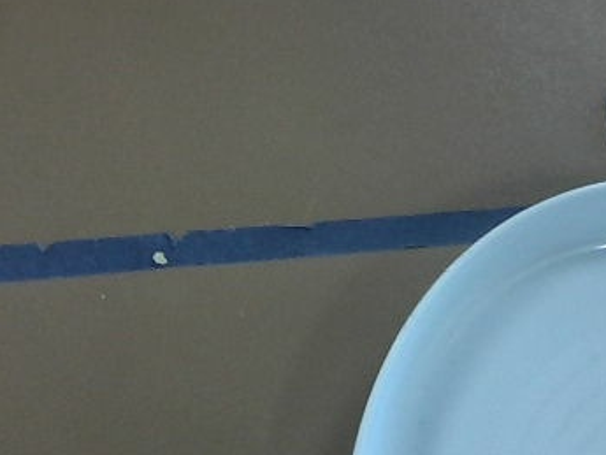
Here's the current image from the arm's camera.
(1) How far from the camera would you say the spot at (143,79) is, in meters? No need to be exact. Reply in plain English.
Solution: The distance between the lens and the spot at (143,79) is 0.24 metres.
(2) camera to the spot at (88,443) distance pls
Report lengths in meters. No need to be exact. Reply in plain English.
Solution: In this image, the depth of the spot at (88,443) is roughly 0.21 metres.
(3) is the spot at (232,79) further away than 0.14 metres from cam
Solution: yes
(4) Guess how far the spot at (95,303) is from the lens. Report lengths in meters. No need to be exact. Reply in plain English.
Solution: From the viewpoint of this photo, the spot at (95,303) is 0.22 metres away.
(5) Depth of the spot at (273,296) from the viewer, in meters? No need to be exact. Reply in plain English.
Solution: In camera coordinates, the spot at (273,296) has a depth of 0.22 metres.
